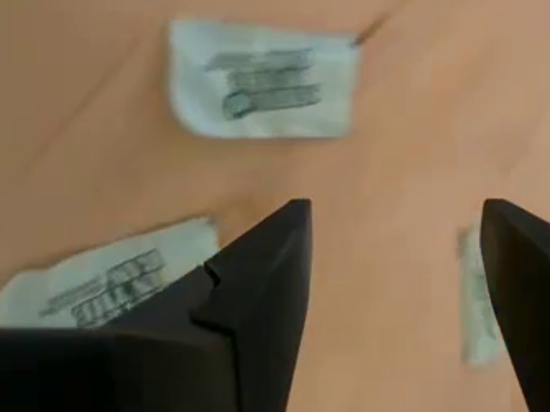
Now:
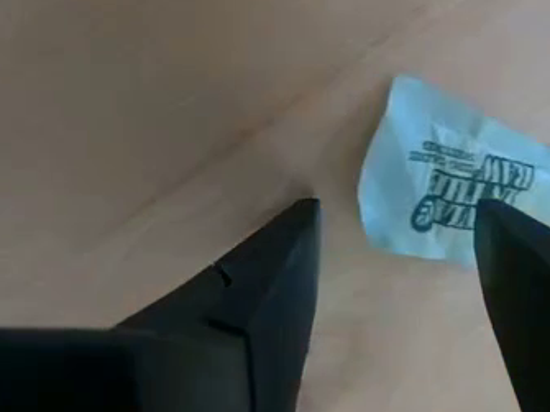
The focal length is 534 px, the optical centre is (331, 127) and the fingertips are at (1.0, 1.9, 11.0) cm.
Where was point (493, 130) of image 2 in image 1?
[266, 36]
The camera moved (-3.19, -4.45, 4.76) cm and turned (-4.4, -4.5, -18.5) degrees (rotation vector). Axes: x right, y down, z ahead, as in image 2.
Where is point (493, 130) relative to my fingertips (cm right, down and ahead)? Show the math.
Match in image 1: (266, 36)
Lens distortion: small
With the camera's turn undone = (266, 36) rotated by (4.4, 4.5, 18.5) degrees = (346, -15)
Shift in x = 346 - 493 = -147 px
Pixels from centre = 346 - 331 = 15 px
Depth = (focal length × move right - pixels from centre × move ahead) / shift = (534 × (-3.19) - 15 × 4.76) / (-147) = (-1703.46 - 71.4) / (-147) = -1774.86 / (-147) = 12.1 cm
Right of the camera = (x - centre x) × depth / focal length = (493 - 331) × 12.1 / 534 = 3.7 cm
Down from the camera = (y - centre y) × depth / focal length = (130 - 127) × 12.1 / 534 = 0.1 cm
From the fingertips = (right, down, depth) - fingertips = (3.7, 0.1, 12.1) - (1.0, 1.9, 11.0) = (2.7, -1.8, 1.1) cm
Would closing now pinch that exact spot? no
